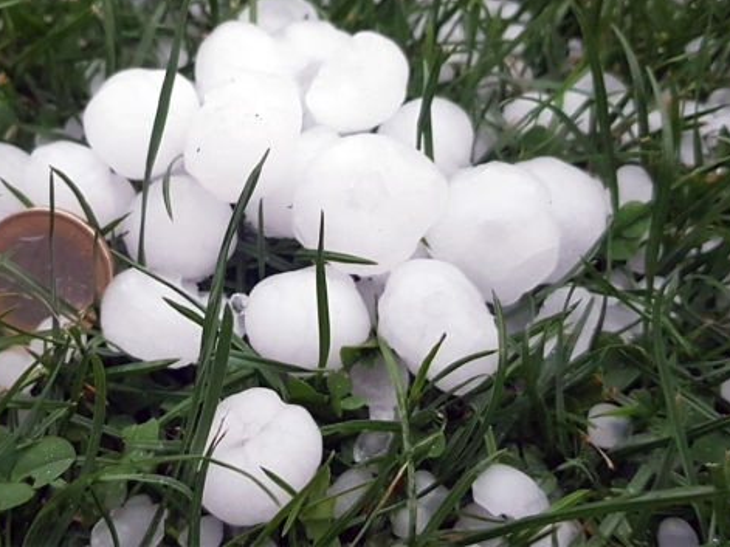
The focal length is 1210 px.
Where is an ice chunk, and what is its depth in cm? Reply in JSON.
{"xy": [369, 200], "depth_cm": 19.4}
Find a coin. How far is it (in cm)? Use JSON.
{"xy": [42, 268], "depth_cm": 21.3}
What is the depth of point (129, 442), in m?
0.19
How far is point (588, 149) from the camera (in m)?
0.23
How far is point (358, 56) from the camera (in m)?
0.21
